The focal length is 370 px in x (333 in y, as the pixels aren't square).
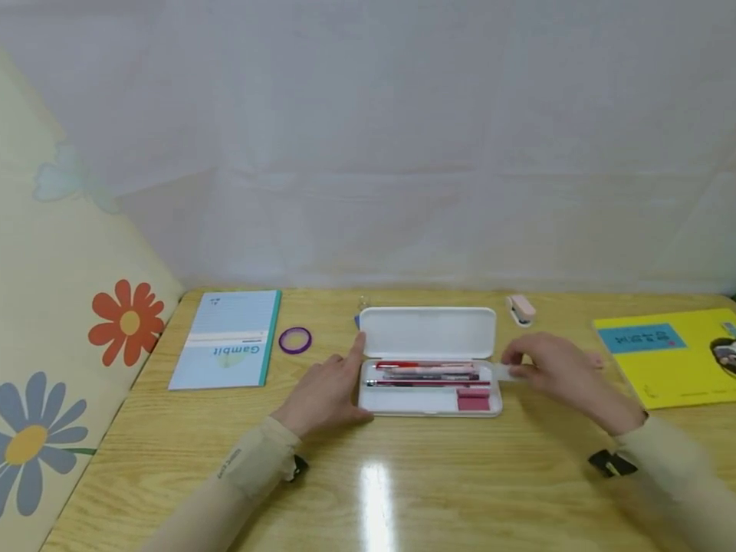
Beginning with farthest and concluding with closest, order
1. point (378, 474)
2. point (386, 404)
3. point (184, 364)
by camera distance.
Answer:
point (184, 364)
point (386, 404)
point (378, 474)

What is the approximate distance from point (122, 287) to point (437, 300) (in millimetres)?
520

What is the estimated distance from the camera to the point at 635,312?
24.63 inches

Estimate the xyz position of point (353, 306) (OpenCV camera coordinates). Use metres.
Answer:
(-0.025, 0.062, 0.674)

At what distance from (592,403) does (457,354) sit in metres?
0.205

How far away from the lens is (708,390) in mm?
525

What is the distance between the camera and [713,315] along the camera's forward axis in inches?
23.94

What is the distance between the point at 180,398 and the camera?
1.839 ft

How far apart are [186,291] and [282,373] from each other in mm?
270

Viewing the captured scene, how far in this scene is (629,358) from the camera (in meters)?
0.570

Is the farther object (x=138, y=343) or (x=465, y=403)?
(x=138, y=343)

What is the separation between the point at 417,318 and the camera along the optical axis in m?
0.561

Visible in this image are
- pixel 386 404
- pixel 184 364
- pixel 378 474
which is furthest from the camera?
pixel 184 364

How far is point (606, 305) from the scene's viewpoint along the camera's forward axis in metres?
0.644

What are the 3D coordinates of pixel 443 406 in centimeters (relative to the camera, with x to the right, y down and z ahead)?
(10.8, 20.5, 53.1)

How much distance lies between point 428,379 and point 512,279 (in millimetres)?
255

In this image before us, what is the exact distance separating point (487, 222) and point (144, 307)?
1.856ft

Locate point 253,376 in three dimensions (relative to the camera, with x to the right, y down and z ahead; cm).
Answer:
(-17.5, 17.0, 57.5)

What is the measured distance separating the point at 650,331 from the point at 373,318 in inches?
17.76

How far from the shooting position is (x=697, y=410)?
19.97 inches

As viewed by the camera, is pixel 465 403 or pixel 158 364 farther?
pixel 158 364

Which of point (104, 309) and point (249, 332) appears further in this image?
point (249, 332)

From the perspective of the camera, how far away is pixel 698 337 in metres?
0.583
